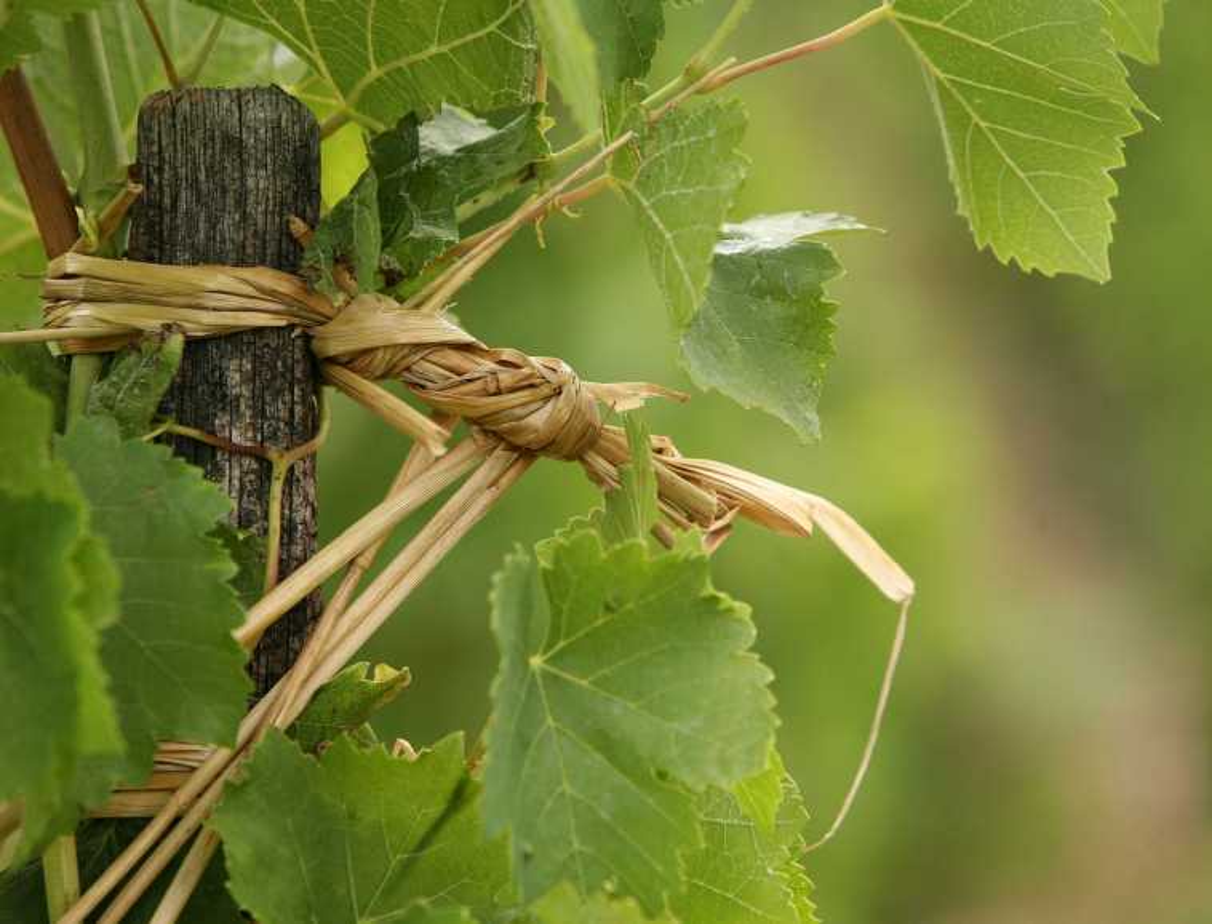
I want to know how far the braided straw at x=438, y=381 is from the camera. That's 0.731 m.
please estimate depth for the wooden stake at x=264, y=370 Roughly 0.731 m from the viewpoint.
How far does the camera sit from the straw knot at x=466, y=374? 0.731 m or so.
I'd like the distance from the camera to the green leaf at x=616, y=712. Approximately 0.679 m.
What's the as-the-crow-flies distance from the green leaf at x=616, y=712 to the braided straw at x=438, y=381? Roughly 0.121 m.
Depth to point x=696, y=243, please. The depth is 0.686 m.
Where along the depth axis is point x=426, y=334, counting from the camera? 0.729 m.
